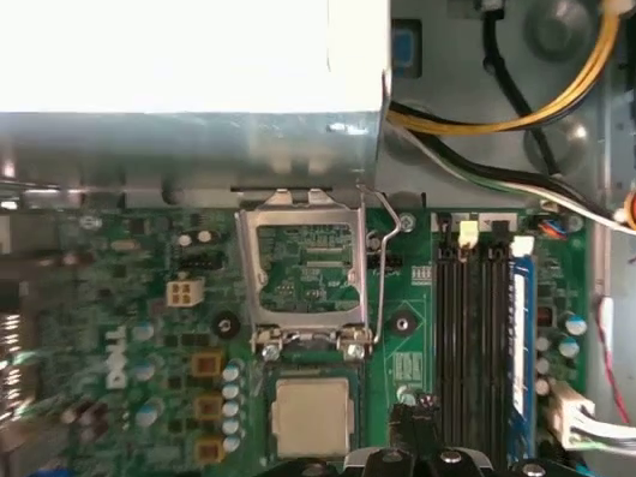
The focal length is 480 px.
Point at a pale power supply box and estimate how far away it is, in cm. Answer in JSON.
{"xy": [193, 27], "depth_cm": 5.9}
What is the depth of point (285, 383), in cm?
19.8
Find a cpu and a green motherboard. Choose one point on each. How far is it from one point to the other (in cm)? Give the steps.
Cpu: pixel (313, 415), depth: about 19.8 cm
Green motherboard: pixel (145, 340), depth: about 20.0 cm
Gap across the image: about 7.8 cm
Depth gap = 20.0 - 19.8 = 0.2 cm
Straight-line distance = sqrt(gap across the image^2 + depth gap^2) = sqrt(7.8^2 + 0.2^2) = 7.8 cm
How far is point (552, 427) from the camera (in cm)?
19.2
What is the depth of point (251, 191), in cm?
20.6
